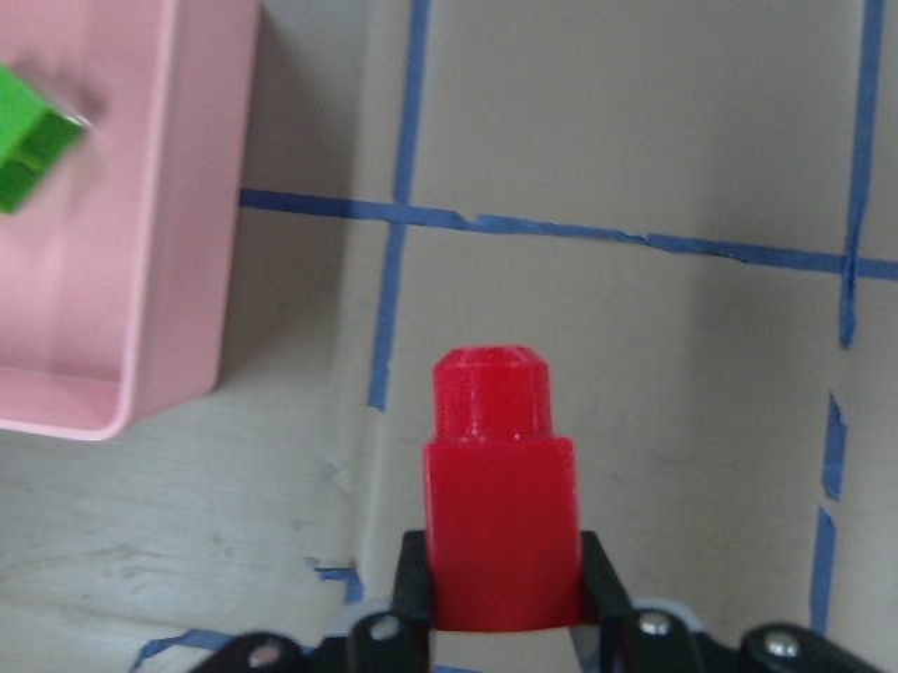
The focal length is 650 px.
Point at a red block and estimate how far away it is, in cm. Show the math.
Pixel: (500, 519)
Endpoints: (495, 346), (508, 632)
Size in the image = √((508 - 495)² + (632 - 346)²) = 286 px
Physical size ≈ 6.2 cm
Distance from the camera = focal length × physical size / size in the image = 650 × 6.2 / 286 = 14.1 cm
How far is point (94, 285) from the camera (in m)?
0.35
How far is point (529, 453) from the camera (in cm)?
14.2
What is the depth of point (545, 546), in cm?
13.8
